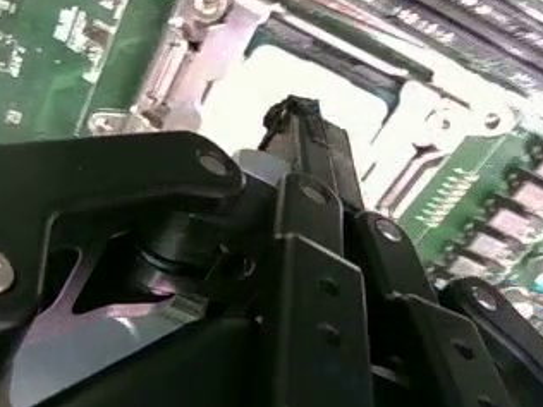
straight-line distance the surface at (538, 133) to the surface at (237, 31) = 0.087 m
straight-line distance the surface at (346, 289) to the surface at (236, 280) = 0.021 m
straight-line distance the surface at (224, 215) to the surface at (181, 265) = 0.011 m
